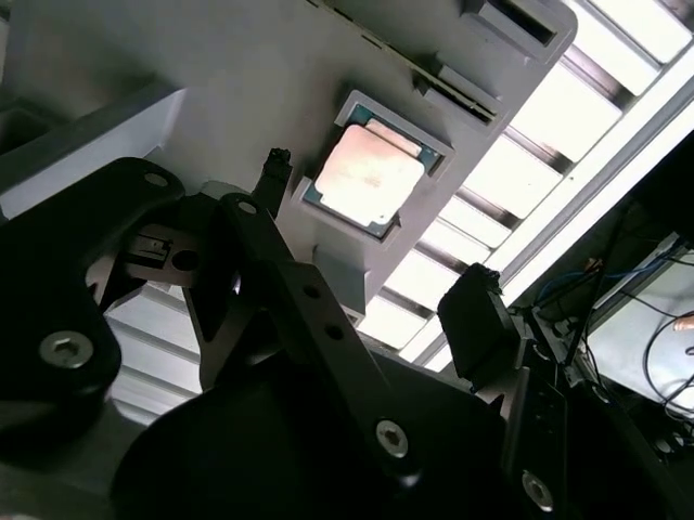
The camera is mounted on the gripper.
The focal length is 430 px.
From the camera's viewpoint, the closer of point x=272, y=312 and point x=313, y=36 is point x=272, y=312.
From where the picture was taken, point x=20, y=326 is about 5.7 centimeters away.
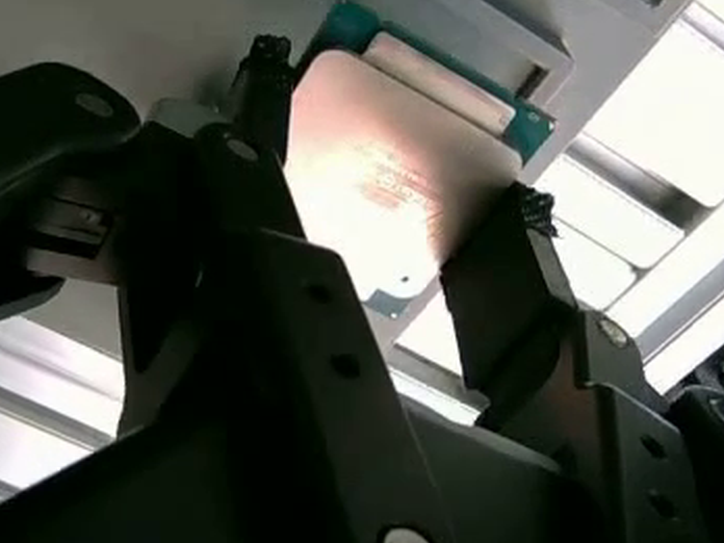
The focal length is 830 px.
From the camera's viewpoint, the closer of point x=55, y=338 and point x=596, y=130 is point x=596, y=130.
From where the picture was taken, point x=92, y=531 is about 6.2 centimeters away.
